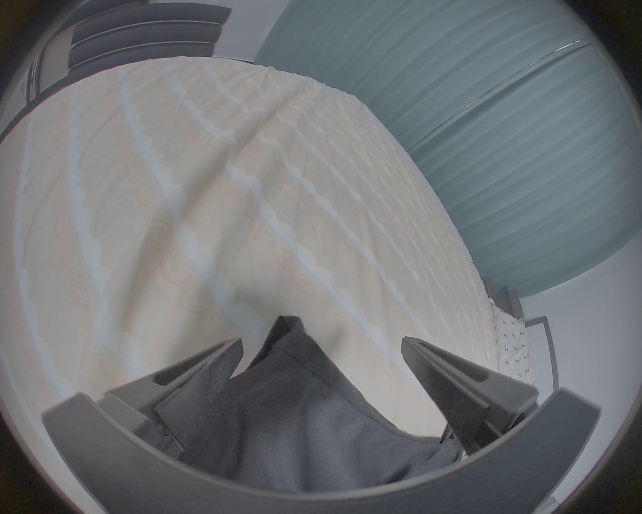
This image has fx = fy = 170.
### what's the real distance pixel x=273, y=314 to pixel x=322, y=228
106 millimeters

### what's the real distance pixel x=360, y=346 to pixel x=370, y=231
157 millimeters

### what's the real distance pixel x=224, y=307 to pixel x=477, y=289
1068 millimeters

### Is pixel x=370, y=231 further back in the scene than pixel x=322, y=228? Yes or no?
Yes

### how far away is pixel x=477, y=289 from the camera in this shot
697 millimeters

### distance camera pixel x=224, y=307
107 millimeters

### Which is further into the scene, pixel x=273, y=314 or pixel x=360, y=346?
Pixel x=360, y=346

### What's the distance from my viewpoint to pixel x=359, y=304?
181 millimeters

